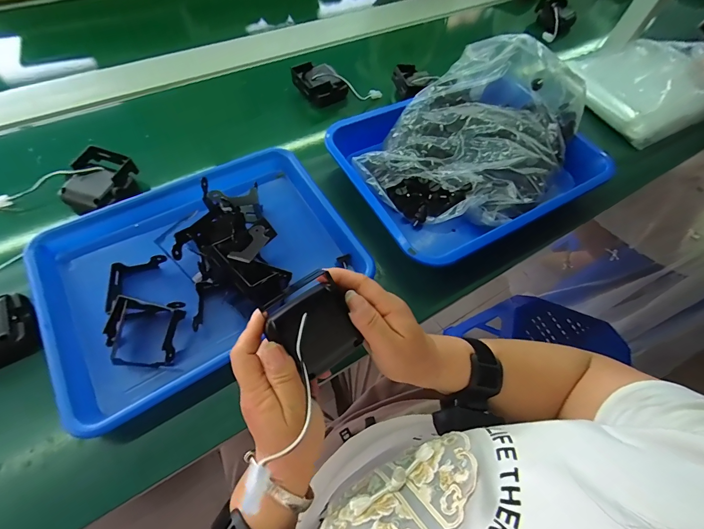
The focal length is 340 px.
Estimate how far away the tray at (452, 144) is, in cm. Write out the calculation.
Endpoints: (371, 209), (584, 82)
True size ≈ 35.1 cm
Apparent size = √((584 - 371)² + (209 - 82)²) = 248 px
Depth = focal length × true size / apparent size = 340 × 35.1 / 248 = 48.1 cm
